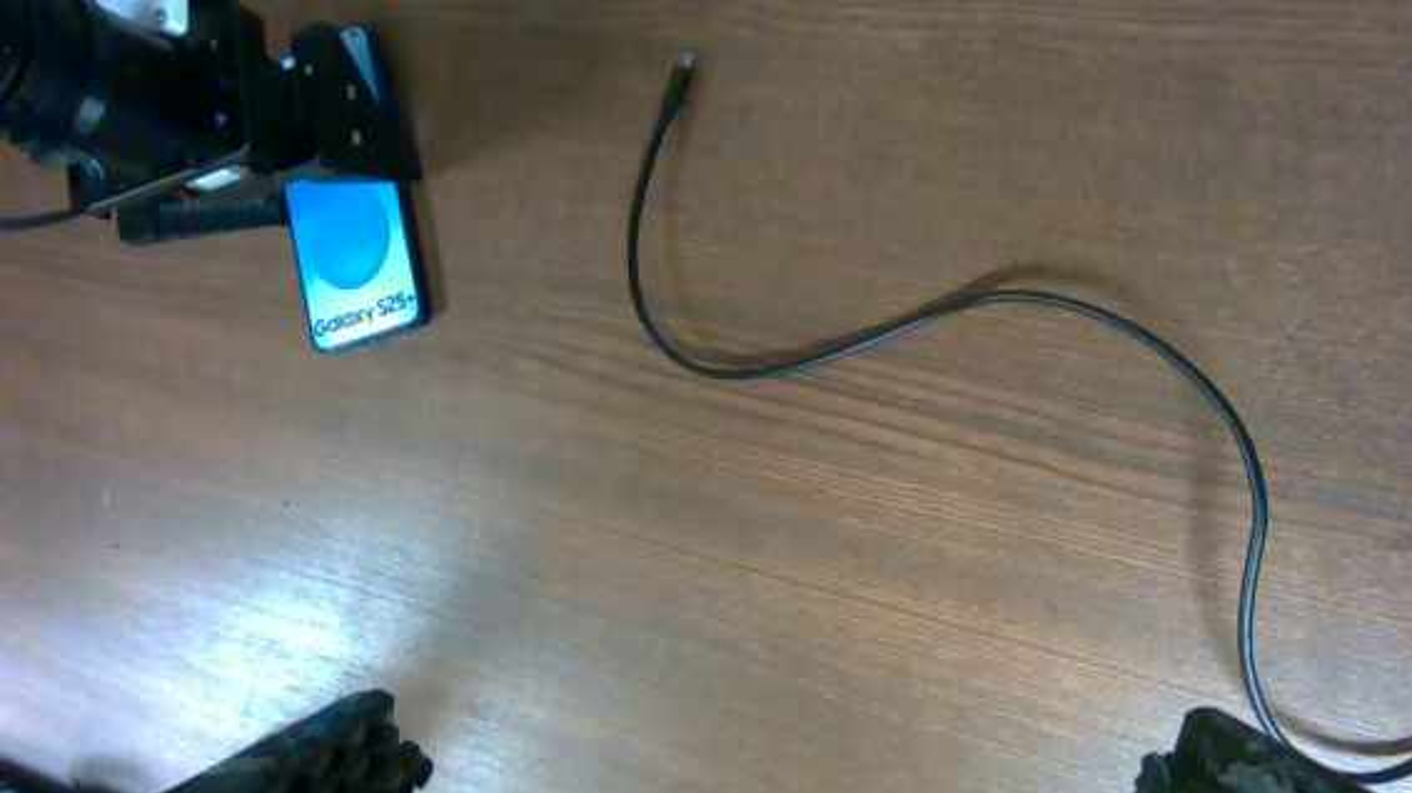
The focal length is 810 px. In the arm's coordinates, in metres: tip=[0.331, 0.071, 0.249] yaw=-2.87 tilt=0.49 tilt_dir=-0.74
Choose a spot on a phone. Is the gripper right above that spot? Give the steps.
Phone: pixel (353, 215)
Going straight down, the gripper lands at: (961, 520)
Error right in the picture ~ -0.304 m
Error up in the picture ~ 0.146 m
Picture right, in the arm's axes = (cos(yaw), sin(yaw)) = (cos(-2.87), sin(-2.87)) = (-0.963, -0.268)
Picture up, in the arm's axes = (-sin(yaw), cos(yaw)) = (0.268, -0.963)
Move = error right * picture right + error up * picture up = -0.304 * (-0.963, -0.268) + 0.146 * (0.268, -0.963) = (0.332, -0.059) m
Target = tip + move = (0.331, 0.071) + (0.332, -0.059) = (0.663, 0.012) m
Distance to move = sqrt(0.332**2 + (-0.059)**2) = 0.337 m
Lined up (within 0.02 m)? 0.337 >= 0.02, so no
